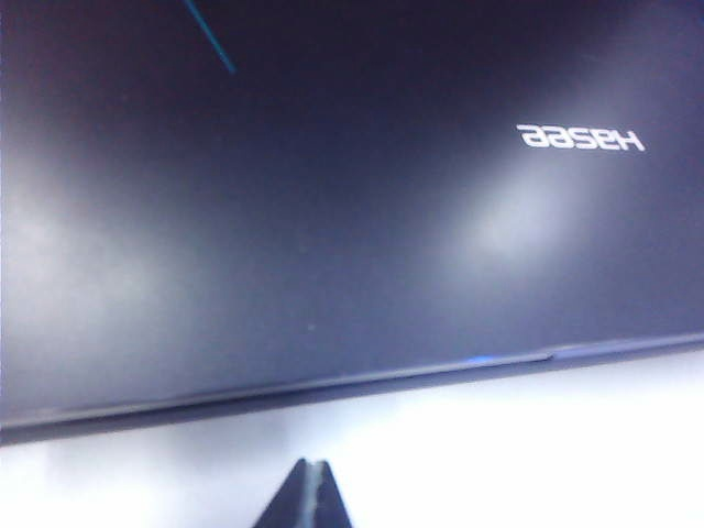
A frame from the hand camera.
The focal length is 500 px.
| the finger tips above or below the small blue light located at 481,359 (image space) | below |
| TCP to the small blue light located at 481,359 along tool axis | 0.021 meters |
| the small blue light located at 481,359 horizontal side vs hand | right |
